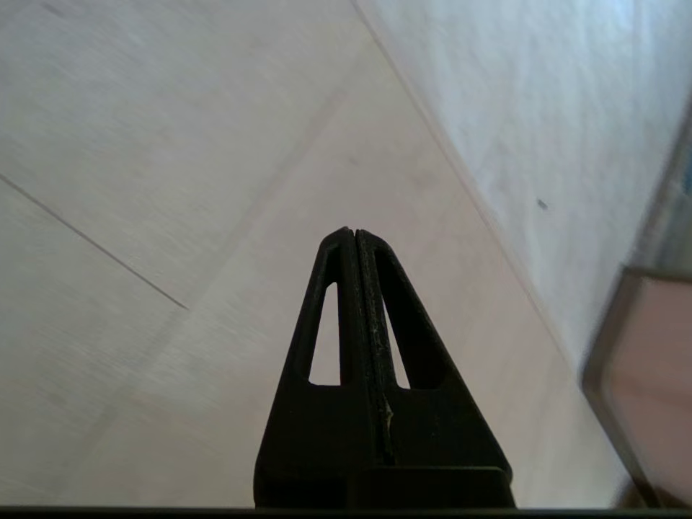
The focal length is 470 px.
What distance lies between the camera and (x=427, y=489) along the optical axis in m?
0.06

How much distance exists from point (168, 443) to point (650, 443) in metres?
0.81

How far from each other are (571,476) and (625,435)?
0.385ft

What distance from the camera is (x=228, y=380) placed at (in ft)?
1.17

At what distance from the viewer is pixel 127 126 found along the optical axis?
0.28 metres

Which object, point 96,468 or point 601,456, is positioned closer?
point 96,468

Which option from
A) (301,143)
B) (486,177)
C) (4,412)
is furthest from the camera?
(486,177)

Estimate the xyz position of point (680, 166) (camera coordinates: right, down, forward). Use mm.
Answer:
(622, -173, 914)

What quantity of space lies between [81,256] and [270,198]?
0.14 m

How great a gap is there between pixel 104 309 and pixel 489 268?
0.42 metres

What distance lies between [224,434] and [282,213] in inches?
7.14

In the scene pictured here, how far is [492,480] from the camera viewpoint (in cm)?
6.7

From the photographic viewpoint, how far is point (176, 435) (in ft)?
1.10

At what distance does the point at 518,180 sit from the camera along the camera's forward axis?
0.58 meters

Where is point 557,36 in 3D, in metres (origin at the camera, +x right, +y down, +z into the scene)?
(0.255, -0.271, 0.586)

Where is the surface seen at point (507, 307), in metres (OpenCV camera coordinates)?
(0.200, 0.060, 0.602)

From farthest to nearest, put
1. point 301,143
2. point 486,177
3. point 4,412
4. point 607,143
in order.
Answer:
point 607,143 → point 486,177 → point 301,143 → point 4,412

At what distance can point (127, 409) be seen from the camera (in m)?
0.31

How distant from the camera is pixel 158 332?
0.32m

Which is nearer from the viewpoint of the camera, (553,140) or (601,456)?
(553,140)

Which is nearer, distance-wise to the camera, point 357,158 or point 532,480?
point 357,158

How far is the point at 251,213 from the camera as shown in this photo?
1.134 ft

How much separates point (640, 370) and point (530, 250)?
29.9cm
